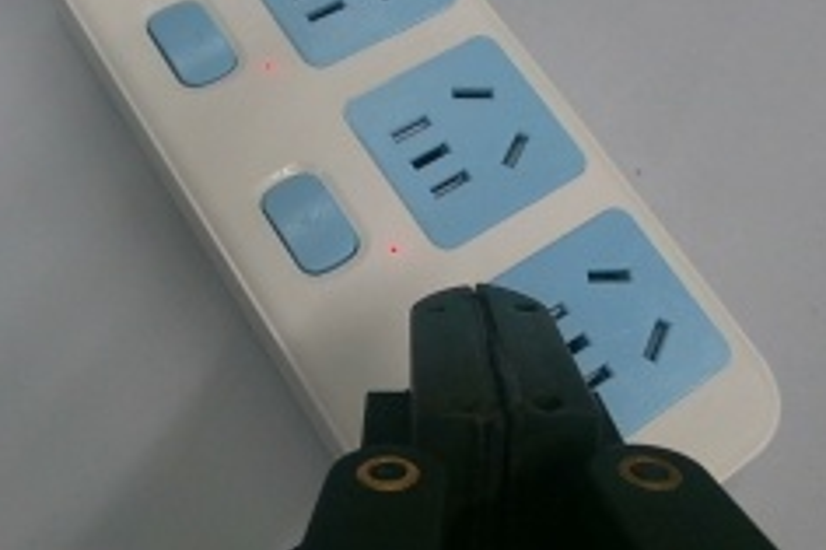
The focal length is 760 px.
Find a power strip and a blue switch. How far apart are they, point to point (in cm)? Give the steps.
Power strip: pixel (390, 169), depth: about 13.5 cm
Blue switch: pixel (187, 36), depth: about 13.9 cm
Gap across the image: about 4.5 cm
Depth gap = 13.9 - 13.5 = 0.4 cm
Total distance = sqrt(gap across the image^2 + depth gap^2) = sqrt(4.5^2 + 0.4^2) = 4.5 cm
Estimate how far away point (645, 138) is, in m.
0.178
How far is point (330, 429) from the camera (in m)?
0.125
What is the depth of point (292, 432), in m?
0.148
